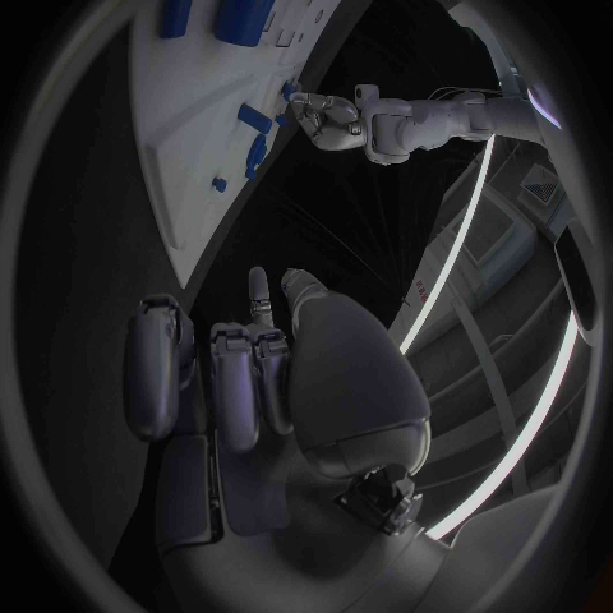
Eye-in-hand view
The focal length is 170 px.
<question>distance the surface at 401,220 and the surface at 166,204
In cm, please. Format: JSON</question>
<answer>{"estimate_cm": 114.5}</answer>
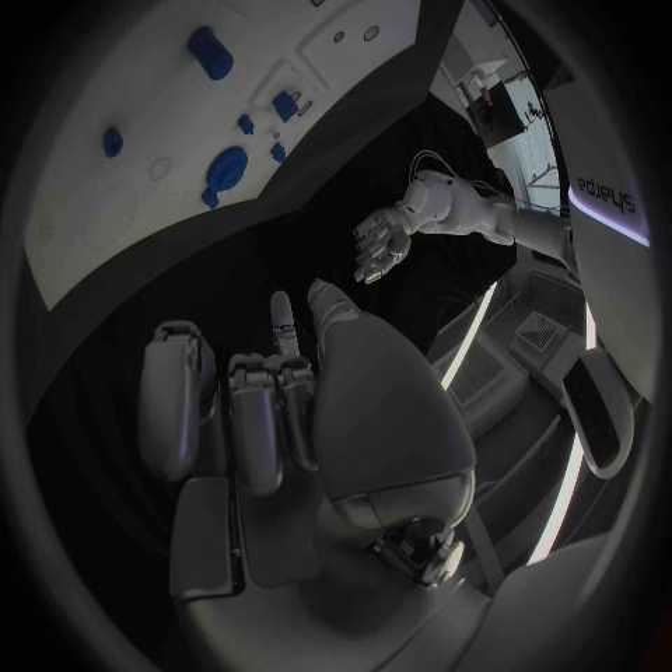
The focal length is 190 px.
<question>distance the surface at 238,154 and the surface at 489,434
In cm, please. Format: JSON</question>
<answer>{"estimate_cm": 280.5}</answer>
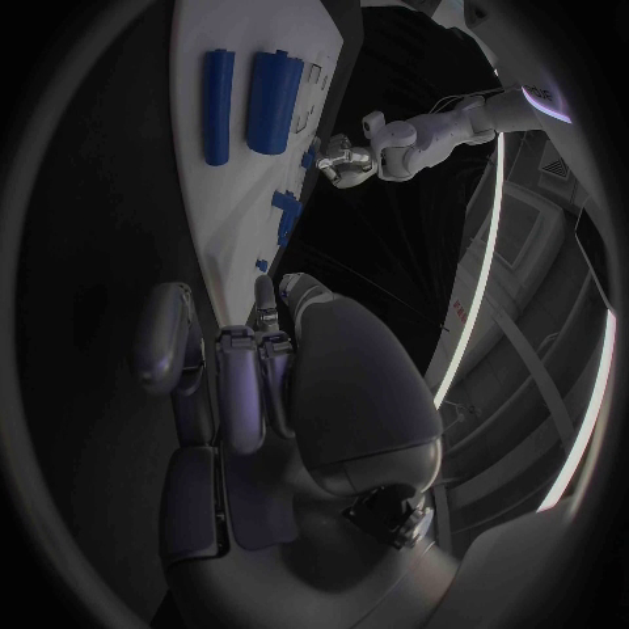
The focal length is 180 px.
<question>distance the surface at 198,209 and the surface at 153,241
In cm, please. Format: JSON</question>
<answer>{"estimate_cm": 3.4}</answer>
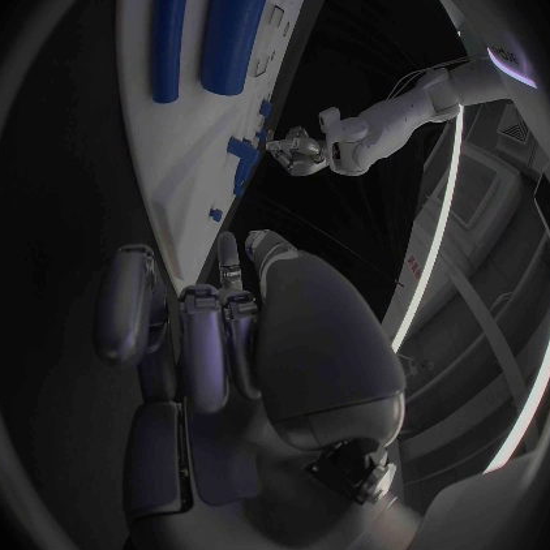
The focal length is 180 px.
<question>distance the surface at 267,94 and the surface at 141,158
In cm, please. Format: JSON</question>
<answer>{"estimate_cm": 28.2}</answer>
